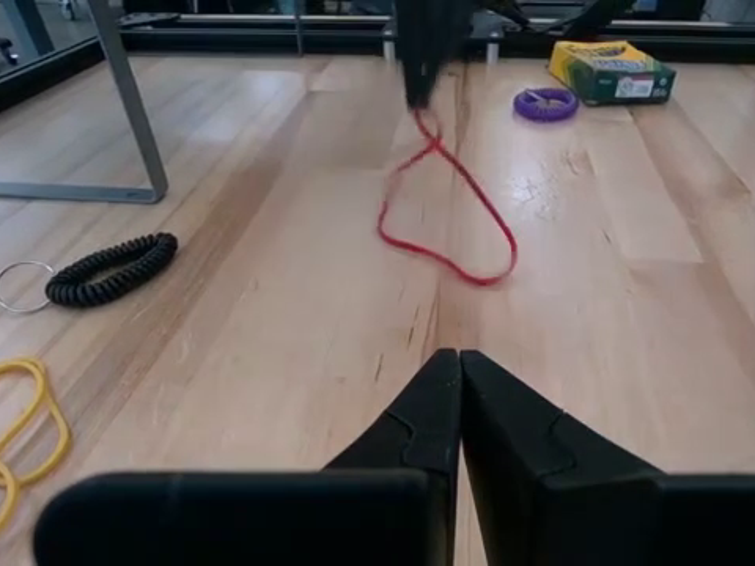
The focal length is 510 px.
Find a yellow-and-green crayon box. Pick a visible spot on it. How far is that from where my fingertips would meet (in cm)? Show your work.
Where the fingertips would meet: pixel (462, 376), depth ≈ 11.0 cm
Yellow-and-green crayon box: pixel (611, 73), depth ≈ 41.3 cm
Ahead = object depth - fingertip depth = 41.3 - 11.0 = 30.3 cm
Right of the fingertips ≈ 15.0 cm
Down from the fingertips ≈ -19.4 cm
Total distance = √(ahead² + right² + down²) = √(30.3² + 15.0² + (-19.4)²) = 39.0 cm
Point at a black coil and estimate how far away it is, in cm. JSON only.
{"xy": [143, 257], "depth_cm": 24.9}
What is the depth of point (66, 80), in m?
0.49
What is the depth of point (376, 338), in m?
0.22
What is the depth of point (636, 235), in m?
0.28
